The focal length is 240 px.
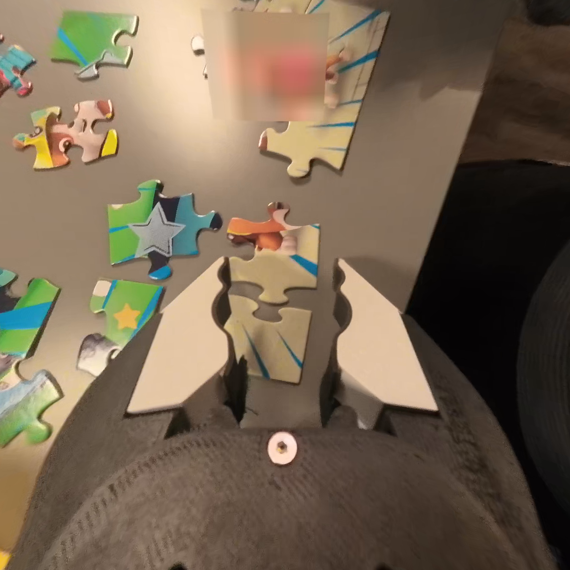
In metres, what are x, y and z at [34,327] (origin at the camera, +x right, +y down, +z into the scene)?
(-0.159, 0.027, 0.152)

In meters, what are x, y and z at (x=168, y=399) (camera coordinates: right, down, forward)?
(-0.031, 0.030, 0.063)

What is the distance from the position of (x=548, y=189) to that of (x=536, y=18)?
0.483ft

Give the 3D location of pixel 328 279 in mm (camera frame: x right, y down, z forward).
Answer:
(28, -3, 153)

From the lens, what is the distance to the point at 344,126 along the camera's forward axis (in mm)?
165

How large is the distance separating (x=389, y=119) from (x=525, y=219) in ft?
0.642

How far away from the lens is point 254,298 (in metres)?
0.152

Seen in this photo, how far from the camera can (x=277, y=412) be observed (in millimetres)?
143

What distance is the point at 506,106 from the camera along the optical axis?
2.911 feet

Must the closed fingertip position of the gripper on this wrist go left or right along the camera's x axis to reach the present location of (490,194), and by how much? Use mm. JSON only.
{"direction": "right", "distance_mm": 232}

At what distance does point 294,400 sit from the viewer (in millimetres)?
144

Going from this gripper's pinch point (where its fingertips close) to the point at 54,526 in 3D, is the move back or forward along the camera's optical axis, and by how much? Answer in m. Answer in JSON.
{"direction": "back", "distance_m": 0.109}

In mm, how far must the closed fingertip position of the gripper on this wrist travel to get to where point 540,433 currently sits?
246

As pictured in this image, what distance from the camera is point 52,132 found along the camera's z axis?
0.559ft

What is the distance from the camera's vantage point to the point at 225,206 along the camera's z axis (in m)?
0.161

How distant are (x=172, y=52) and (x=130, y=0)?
0.060 m

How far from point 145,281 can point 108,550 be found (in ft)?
0.465

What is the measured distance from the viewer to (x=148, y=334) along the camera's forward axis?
3.23 inches

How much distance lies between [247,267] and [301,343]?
0.195 ft

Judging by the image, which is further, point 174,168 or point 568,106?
point 568,106

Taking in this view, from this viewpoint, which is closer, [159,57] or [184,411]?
[184,411]

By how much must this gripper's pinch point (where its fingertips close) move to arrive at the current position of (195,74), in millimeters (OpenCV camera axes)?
(-66, -139, 23)

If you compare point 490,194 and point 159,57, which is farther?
point 490,194

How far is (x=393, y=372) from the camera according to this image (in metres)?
0.071

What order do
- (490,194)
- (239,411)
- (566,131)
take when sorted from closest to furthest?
1. (239,411)
2. (490,194)
3. (566,131)

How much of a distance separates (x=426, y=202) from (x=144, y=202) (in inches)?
7.43

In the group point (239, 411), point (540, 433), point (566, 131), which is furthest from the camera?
point (566, 131)
